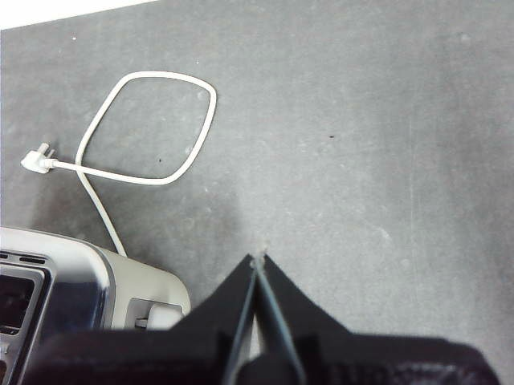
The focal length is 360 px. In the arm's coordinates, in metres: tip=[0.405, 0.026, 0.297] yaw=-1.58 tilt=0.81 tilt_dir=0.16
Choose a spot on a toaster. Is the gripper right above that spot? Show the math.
Toaster: at (73, 277)
Where the gripper would land: (306, 322)
Error right in the picture ~ -0.145 m
Error up in the picture ~ 0.017 m
Picture right, in the arm's axes = (cos(yaw), sin(yaw)) = (cos(-1.58), sin(-1.58)) = (-0.009, -1.000)
Picture up, in the arm's axes = (-sin(yaw), cos(yaw)) = (1.000, -0.009)
Move = error right * picture right + error up * picture up = -0.145 * (-0.009, -1.000) + 0.017 * (1.000, -0.009) = (0.018, 0.145) m
New position = tip + move = (0.405, 0.026) + (0.018, 0.145) = (0.423, 0.171) m
Distance to move = sqrt(0.018**2 + 0.145**2) = 0.146 m
Lined up (within 0.02 m)? 0.146 >= 0.02, so no
